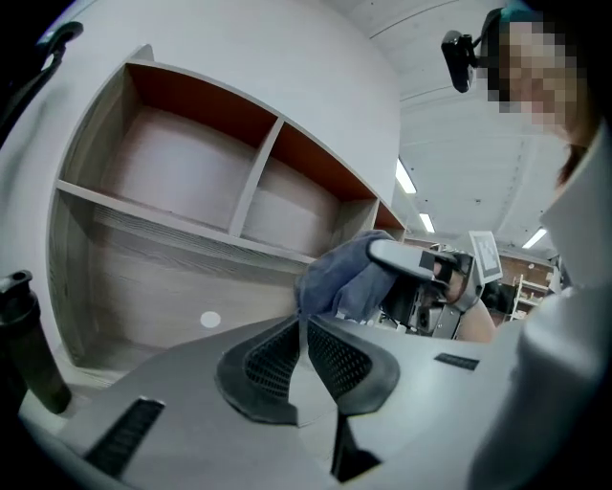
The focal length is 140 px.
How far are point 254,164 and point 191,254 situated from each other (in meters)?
0.22

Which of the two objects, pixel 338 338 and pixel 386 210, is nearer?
pixel 338 338

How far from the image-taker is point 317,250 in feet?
1.47

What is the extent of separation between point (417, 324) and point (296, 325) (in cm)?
16.5

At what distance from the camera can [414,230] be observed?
3735mm

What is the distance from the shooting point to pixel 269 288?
372mm

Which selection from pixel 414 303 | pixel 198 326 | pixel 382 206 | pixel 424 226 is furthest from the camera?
pixel 424 226

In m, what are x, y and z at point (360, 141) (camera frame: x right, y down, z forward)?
(0.222, -0.405, 0.473)

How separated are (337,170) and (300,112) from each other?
226mm

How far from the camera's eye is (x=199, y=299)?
0.911ft

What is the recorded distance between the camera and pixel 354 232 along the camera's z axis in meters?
0.40

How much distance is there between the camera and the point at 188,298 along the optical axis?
264mm

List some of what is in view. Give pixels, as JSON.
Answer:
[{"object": "dark bottle", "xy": [26, 345]}]

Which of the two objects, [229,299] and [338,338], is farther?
[229,299]

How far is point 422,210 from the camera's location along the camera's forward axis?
2.96 metres

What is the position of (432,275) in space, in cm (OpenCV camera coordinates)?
(14.0, 3.3, 12.4)

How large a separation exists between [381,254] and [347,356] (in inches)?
4.59

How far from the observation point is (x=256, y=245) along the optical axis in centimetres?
20.9
